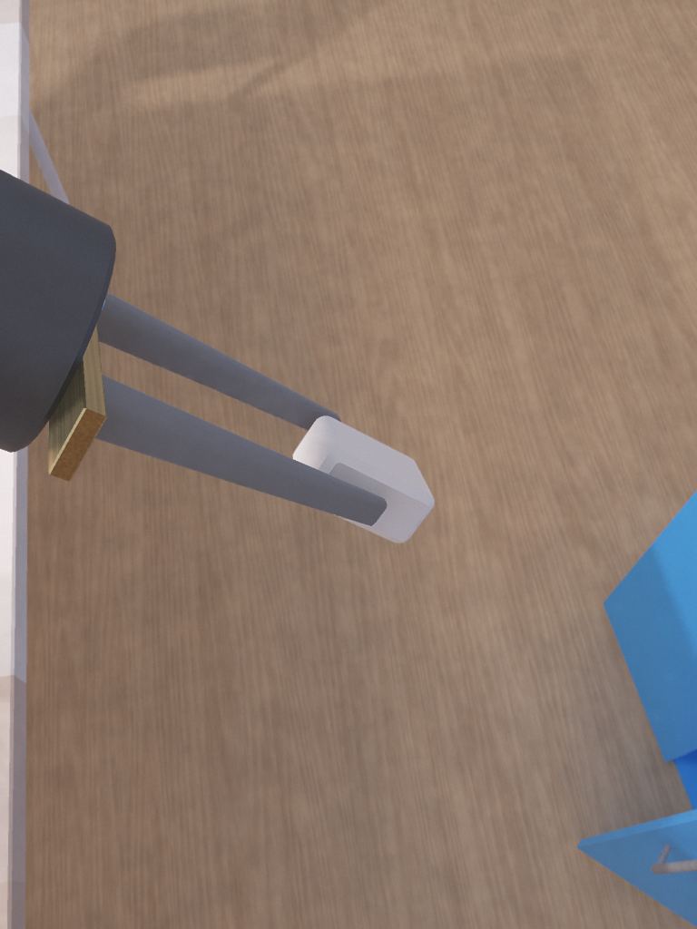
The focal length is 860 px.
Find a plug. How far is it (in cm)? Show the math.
Pixel: (369, 474)
Edge pixels: (297, 447), (426, 514)
Apparent size = sqrt((426 - 297)**2 + (514 - 447)**2) = 145 px
True size ~ 5.1 cm
Distance from the camera = focal length * true size / apparent size = 860 * 5.1 / 145 = 30.2 cm
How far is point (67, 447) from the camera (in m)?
0.211
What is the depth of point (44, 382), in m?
0.225
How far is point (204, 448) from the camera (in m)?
0.245
